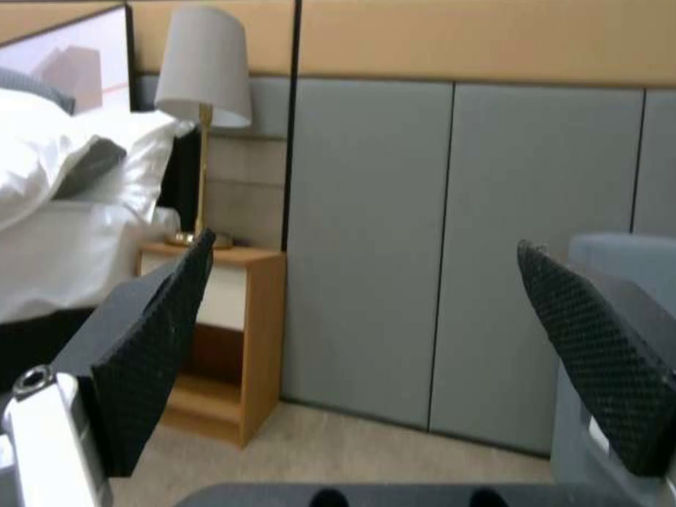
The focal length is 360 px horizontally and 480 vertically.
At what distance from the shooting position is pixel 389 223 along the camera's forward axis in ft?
3.888

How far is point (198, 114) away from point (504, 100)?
986mm

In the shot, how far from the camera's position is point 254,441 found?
1.062 meters

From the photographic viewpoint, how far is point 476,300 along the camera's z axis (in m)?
1.123

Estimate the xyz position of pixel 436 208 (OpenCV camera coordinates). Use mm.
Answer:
(312, -106, 1146)

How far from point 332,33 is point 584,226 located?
0.905 metres

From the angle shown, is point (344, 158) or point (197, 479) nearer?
point (197, 479)

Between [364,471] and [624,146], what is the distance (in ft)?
3.330

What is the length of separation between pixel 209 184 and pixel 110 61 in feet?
1.628

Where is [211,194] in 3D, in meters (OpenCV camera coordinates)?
(-0.476, -0.163, 1.332)

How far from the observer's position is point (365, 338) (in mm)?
1218

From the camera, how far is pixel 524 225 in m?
1.083

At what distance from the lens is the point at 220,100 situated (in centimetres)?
105.2

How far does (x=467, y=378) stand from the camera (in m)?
1.139

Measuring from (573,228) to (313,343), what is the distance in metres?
0.865

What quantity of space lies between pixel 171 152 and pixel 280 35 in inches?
19.65

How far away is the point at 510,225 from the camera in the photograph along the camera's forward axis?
3.586 feet

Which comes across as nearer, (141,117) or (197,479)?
(197,479)

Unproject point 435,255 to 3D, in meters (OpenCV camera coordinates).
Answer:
(0.308, 0.006, 1.151)

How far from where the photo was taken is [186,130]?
1.274m
